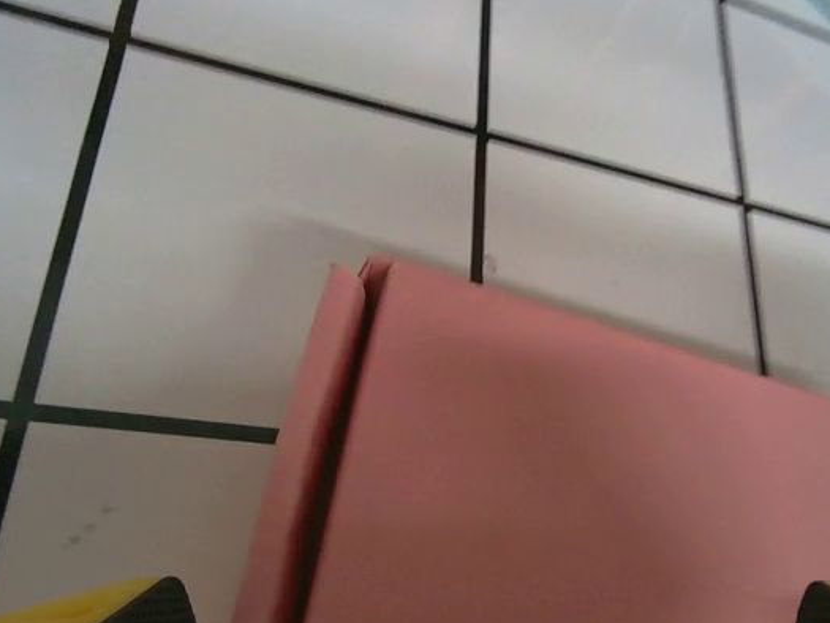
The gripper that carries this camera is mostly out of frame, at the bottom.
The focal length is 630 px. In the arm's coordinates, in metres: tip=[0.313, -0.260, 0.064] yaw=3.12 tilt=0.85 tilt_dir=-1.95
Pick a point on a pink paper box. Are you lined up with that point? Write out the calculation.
Pink paper box: pixel (615, 536)
Where the gripper would land if it went straight down: (452, 605)
Gap right in the picture ≈ 0.035 m
Gap up in the picture ≈ 0.013 m
Picture right, in the arm's axes = (cos(yaw), sin(yaw)) = (cos(3.12), sin(3.12)) = (-1.000, 0.022)
Picture up, in the arm's axes = (-sin(yaw), cos(yaw)) = (-0.022, -1.000)
Move = gap right · picture right + gap up · picture up = 0.035 · (-1.000, 0.022) + 0.013 · (-0.022, -1.000) = (-0.035, -0.012) m
Target = tip + move = (0.313, -0.260) + (-0.035, -0.012) = (0.278, -0.272) m
Distance to move = √((-0.035)² + (-0.012)²) = 0.037 m
Lined up (within 0.02 m)? 0.037 ≥ 0.02, so no
